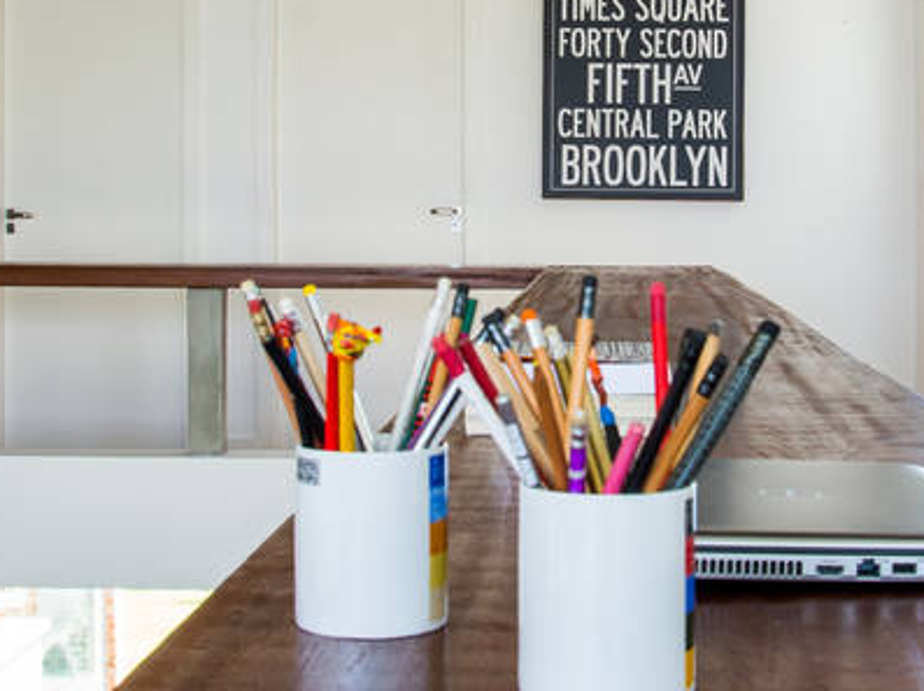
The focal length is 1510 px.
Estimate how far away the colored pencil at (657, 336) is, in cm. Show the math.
Edges: (653, 282), (657, 404)
Physical size parallel to the image plane ≈ 6.7 cm
Size in the image = sqrt((657 - 653)^2 + (404 - 282)^2) = 122 px
Distance = focal length * physical size / size in the image = 1510 * 6.7 / 122 = 82.9 cm
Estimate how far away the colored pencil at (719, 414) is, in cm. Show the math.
Edges: (774, 320), (674, 488)
Physical size parallel to the image plane ≈ 9.6 cm
Size in the image = sqrt((774 - 674)^2 + (488 - 320)^2) = 196 px
Distance = focal length * physical size / size in the image = 1510 * 9.6 / 196 = 74.0 cm
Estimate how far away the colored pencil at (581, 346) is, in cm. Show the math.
Edges: (591, 275), (572, 436)
Physical size parallel to the image plane ≈ 7.9 cm
Size in the image = sqrt((591 - 572)^2 + (436 - 275)^2) = 162 px
Distance = focal length * physical size / size in the image = 1510 * 7.9 / 162 = 73.6 cm
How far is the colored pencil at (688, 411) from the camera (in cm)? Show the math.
Edges: (720, 334), (655, 493)
Physical size parallel to the image plane ≈ 8.4 cm
Size in the image = sqrt((720 - 655)^2 + (493 - 334)^2) = 172 px
Distance = focal length * physical size / size in the image = 1510 * 8.4 / 172 = 73.7 cm
